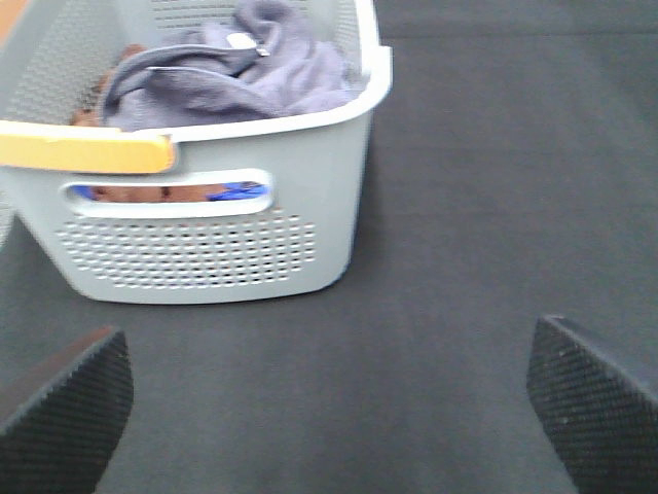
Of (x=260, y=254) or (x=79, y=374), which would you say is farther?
(x=260, y=254)

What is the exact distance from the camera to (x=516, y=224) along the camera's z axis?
46.9 cm

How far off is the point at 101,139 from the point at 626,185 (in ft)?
1.556

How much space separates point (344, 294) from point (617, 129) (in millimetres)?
366

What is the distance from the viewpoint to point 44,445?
0.283ft

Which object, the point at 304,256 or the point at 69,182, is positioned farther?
the point at 304,256

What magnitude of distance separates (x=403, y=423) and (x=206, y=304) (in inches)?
7.06

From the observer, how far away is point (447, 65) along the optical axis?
2.088ft

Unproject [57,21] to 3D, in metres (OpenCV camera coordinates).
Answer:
(-0.228, -0.172, 0.434)

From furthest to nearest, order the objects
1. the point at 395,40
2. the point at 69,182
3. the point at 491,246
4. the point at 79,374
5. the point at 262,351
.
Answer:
the point at 395,40 → the point at 491,246 → the point at 262,351 → the point at 69,182 → the point at 79,374

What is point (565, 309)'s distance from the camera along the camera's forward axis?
413 mm

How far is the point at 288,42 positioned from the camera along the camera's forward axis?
525 millimetres

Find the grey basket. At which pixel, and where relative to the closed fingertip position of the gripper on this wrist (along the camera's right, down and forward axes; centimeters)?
(207, 248), offset (-8.1, -1.6, 22.4)

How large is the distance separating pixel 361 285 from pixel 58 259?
0.757 ft

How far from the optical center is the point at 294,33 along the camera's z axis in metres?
0.533

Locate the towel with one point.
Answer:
(236,72)

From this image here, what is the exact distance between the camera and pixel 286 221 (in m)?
0.331

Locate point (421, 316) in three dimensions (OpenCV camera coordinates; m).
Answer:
(0.076, 0.074, 0.409)

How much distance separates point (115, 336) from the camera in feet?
0.366
